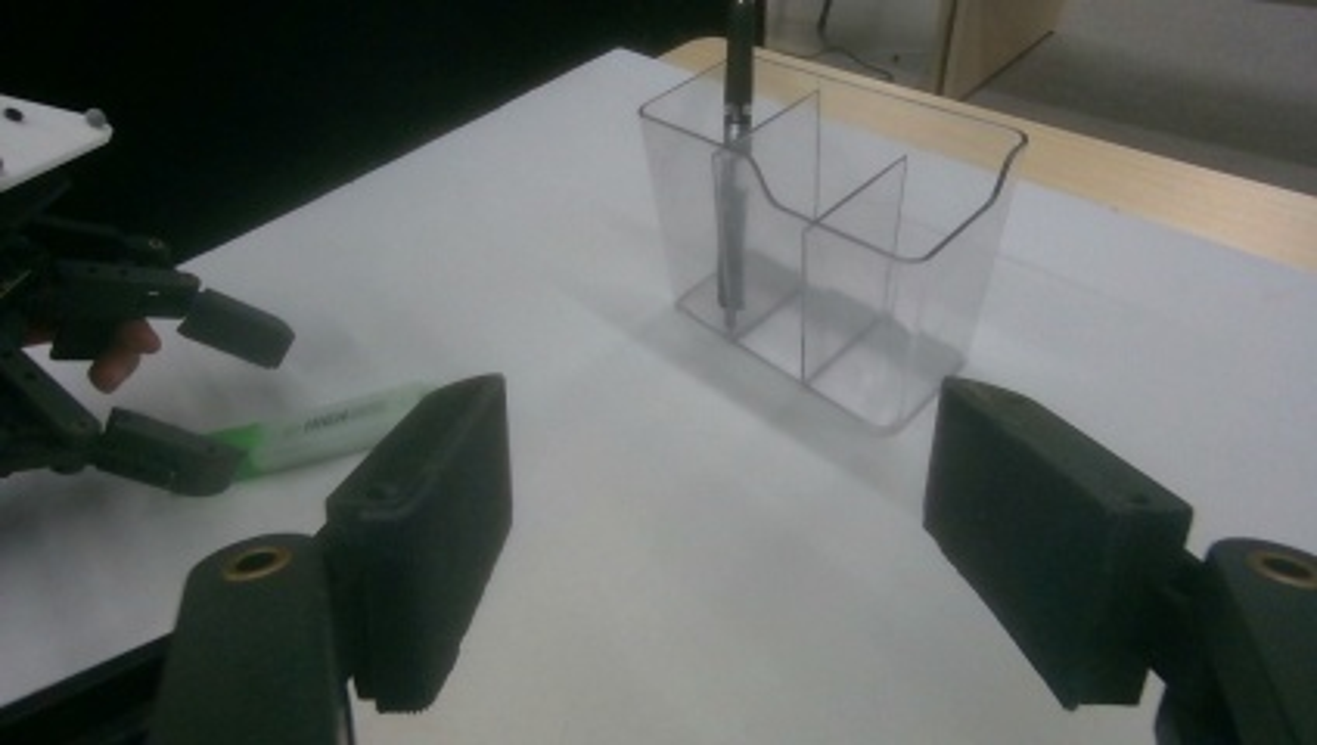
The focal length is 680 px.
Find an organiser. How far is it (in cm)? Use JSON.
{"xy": [833, 218], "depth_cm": 23.6}
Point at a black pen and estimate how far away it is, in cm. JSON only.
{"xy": [737, 85], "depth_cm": 27.7}
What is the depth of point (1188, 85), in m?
1.640
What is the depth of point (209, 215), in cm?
64.5
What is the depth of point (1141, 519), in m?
0.065
